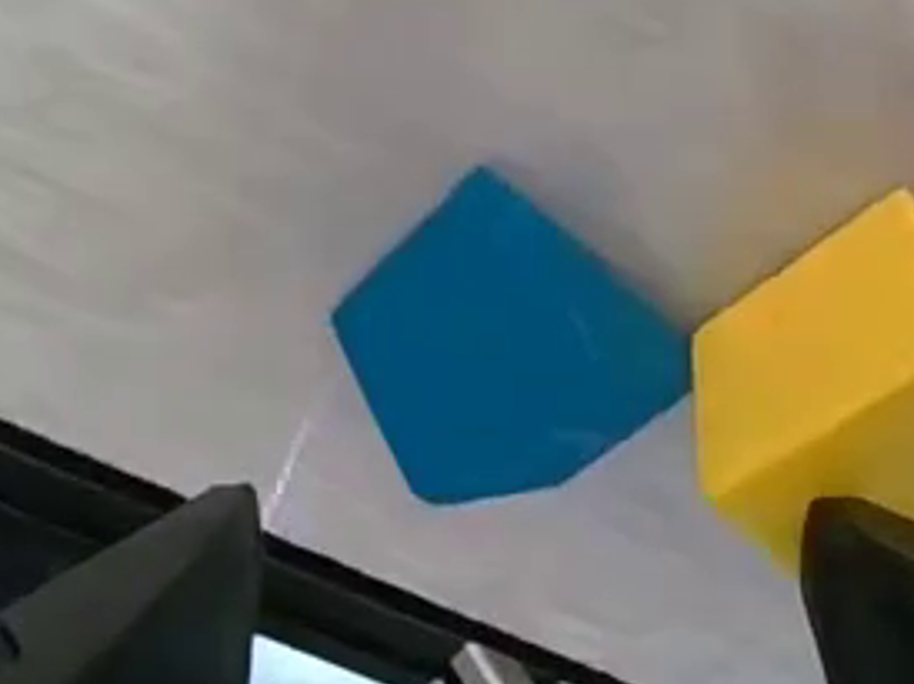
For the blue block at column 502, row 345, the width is 1.4 in.
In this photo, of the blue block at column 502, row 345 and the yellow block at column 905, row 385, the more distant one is the blue block.
